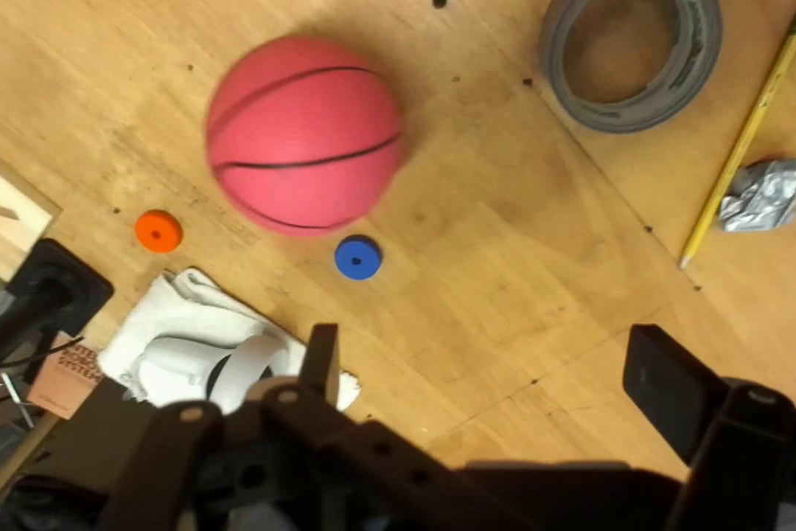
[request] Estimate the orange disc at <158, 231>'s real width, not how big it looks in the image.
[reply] 3.8 cm or so.
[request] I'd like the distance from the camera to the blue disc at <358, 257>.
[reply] Approximately 43.2 cm.
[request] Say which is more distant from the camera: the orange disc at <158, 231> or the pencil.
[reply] The orange disc is deeper.
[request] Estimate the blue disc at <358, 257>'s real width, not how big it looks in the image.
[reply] I'd put it at 3.8 cm.
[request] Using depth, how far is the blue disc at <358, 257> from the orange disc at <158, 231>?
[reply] Around 17.1 cm, point to point.
